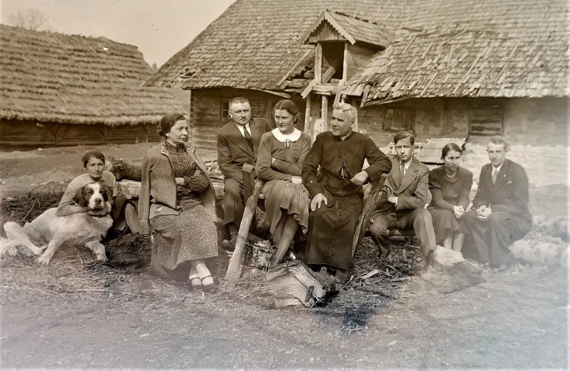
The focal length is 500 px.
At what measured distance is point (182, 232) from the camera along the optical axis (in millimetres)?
4797

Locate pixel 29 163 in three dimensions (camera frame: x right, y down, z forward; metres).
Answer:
(-7.35, -0.65, 14.43)

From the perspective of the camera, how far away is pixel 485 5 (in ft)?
43.8

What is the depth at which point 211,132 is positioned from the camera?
15594 millimetres

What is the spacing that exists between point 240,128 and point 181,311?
2.42 metres

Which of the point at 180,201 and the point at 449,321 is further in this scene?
the point at 180,201

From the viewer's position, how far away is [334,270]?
4.97 meters

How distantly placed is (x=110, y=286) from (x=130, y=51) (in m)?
18.2

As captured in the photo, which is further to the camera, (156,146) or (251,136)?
(251,136)

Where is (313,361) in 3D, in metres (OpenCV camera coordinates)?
(0.20, 1.23, 3.50)

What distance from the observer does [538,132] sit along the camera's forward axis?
1142 cm

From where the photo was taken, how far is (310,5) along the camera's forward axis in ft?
52.2

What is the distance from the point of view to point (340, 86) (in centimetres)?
1296

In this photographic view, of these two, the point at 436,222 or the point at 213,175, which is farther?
the point at 213,175

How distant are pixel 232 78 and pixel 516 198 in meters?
10.1

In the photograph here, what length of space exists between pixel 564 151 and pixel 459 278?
7880 mm

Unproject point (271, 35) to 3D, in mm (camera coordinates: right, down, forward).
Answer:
(-397, -4555, 15258)

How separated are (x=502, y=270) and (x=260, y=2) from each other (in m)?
14.2

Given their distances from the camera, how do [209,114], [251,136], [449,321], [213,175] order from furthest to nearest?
1. [209,114]
2. [213,175]
3. [251,136]
4. [449,321]

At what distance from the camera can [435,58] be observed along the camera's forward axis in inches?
474

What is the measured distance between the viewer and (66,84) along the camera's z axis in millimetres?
17281

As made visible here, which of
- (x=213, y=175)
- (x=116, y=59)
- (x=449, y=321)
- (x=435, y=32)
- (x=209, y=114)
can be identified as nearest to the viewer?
(x=449, y=321)

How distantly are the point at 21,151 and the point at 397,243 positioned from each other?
568 inches
